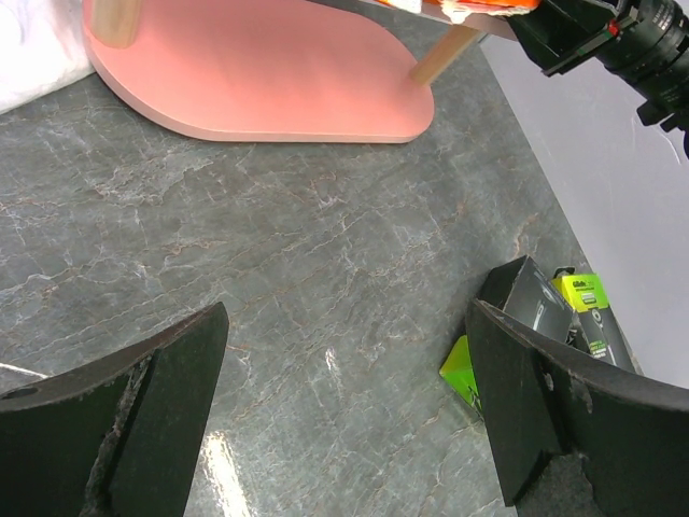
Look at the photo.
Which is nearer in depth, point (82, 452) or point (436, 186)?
point (82, 452)
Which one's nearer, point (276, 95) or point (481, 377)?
point (481, 377)
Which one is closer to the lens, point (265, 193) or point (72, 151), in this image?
point (72, 151)
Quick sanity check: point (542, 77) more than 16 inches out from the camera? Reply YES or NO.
YES
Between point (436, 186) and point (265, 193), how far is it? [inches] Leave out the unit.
9.5
